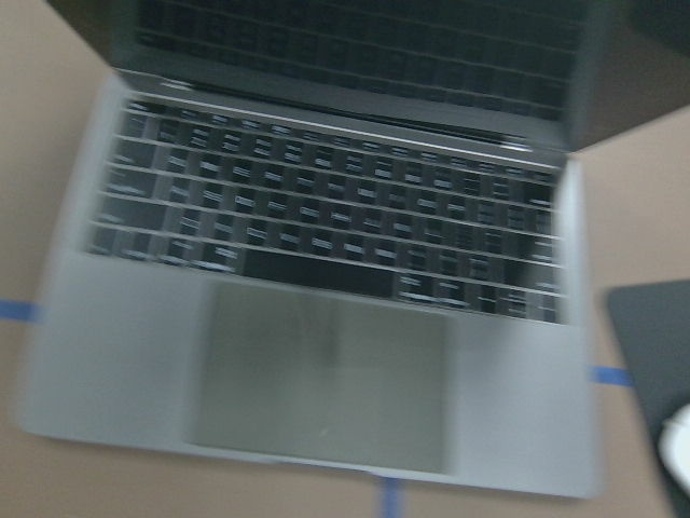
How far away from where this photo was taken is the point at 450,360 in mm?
281

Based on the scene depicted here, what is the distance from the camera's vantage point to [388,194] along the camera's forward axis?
0.307 metres

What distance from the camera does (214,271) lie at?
280mm

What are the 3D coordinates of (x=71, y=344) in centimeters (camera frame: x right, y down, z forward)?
(-14.2, 4.4, 26.0)

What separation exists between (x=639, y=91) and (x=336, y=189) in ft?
0.542

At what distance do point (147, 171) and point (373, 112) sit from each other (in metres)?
0.140

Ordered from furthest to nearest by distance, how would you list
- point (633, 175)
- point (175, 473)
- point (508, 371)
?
1. point (633, 175)
2. point (508, 371)
3. point (175, 473)

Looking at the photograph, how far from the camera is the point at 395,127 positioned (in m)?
0.322

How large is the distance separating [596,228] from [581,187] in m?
0.029

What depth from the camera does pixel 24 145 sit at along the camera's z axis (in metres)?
0.293

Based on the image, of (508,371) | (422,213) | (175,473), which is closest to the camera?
(175,473)

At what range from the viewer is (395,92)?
27.9 cm

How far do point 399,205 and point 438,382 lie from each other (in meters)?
0.107

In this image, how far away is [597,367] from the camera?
0.294m

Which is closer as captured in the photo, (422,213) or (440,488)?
(440,488)

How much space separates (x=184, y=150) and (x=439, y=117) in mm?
154

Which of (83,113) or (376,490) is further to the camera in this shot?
(83,113)

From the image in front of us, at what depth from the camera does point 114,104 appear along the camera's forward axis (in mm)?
305

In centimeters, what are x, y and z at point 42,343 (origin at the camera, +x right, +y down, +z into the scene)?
(-15.8, 4.3, 26.1)

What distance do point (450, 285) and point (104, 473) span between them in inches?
8.21

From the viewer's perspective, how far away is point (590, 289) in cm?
30.8

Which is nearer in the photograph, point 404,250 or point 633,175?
point 404,250

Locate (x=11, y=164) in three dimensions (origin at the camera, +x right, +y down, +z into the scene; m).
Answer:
(-0.193, -0.056, 0.289)
